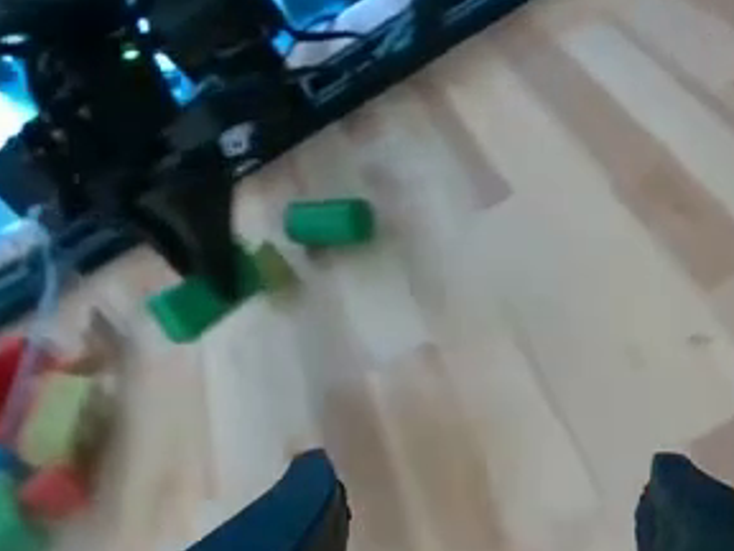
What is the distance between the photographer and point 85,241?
2.515 ft

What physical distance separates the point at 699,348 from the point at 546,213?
15.1 cm

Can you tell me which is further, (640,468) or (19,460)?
(19,460)

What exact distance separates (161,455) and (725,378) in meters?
0.349

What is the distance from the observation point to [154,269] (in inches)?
27.76

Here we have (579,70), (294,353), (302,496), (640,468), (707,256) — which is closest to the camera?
(302,496)

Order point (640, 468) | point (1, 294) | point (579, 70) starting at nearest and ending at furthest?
1. point (640, 468)
2. point (579, 70)
3. point (1, 294)

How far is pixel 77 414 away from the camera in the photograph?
56.2 cm

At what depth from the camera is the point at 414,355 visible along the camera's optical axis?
48.3 cm

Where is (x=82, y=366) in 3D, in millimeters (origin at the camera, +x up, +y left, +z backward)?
(-71, 217, -641)

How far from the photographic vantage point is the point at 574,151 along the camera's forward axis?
538mm

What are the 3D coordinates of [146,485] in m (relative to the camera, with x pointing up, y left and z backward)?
(-0.134, 0.140, -0.523)

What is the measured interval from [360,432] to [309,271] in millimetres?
163

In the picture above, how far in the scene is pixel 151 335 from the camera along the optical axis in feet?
2.095

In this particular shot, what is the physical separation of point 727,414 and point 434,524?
148 mm

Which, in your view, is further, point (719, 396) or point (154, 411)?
point (154, 411)

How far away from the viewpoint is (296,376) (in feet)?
1.722

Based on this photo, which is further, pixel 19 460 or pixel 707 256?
pixel 19 460

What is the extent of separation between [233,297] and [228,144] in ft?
0.291

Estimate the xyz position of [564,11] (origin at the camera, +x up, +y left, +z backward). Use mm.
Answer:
(206, -156, -661)

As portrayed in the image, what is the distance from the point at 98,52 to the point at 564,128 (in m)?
0.296

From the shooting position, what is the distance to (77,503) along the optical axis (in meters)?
0.542

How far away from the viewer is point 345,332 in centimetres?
52.8
